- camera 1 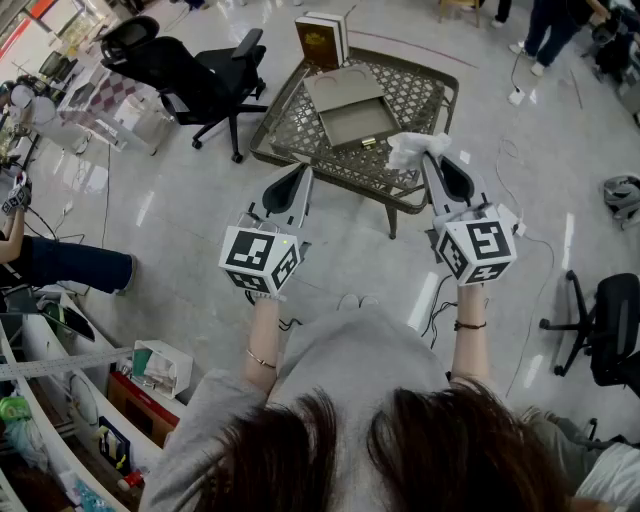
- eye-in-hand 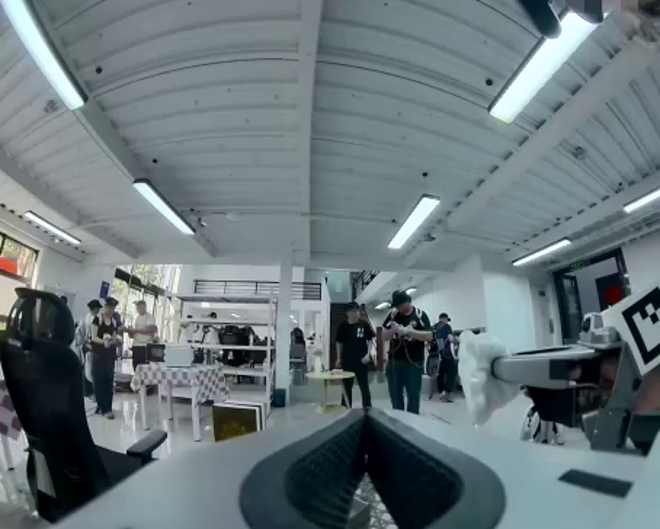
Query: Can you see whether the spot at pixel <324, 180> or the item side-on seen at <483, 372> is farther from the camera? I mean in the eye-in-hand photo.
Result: the spot at pixel <324, 180>
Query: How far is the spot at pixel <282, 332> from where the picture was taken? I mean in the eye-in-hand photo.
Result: roughly 3.83m
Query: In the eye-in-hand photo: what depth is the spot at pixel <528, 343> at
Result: roughly 3.11m
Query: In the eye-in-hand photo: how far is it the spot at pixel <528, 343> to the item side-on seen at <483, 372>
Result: roughly 4.99m
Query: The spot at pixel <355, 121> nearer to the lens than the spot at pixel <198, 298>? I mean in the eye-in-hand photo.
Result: yes
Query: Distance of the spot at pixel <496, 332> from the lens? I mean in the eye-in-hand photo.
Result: roughly 3.17m
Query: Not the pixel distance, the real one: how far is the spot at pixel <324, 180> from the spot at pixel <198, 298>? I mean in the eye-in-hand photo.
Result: roughly 2.95m
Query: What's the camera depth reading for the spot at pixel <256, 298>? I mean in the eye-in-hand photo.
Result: roughly 3.67m
